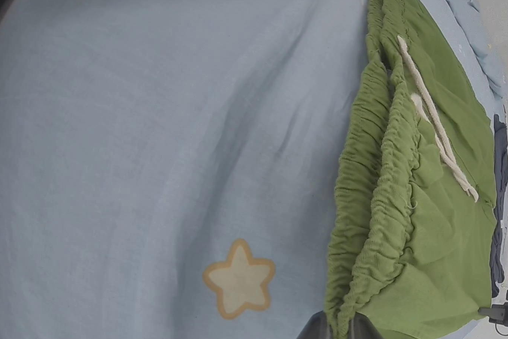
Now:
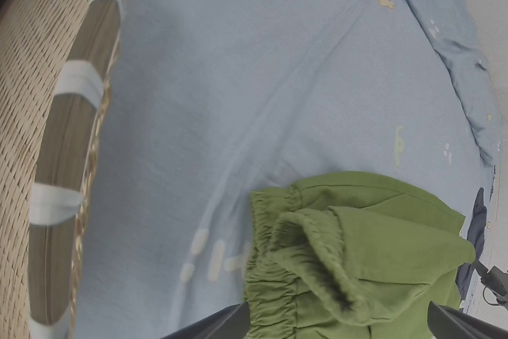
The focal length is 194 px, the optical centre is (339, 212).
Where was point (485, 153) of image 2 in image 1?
[493, 82]
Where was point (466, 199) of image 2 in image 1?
[485, 107]
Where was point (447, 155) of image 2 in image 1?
[462, 54]
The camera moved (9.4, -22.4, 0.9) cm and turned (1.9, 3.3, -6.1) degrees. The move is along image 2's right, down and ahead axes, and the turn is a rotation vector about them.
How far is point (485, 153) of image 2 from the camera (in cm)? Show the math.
Same point in image 1: (493, 82)
Lens distortion: too large to triangulate
Estimated depth ≈ 62.0 cm
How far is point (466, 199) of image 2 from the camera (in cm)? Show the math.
Same point in image 1: (485, 107)
Lens distortion: too large to triangulate
Estimated depth ≈ 49.6 cm
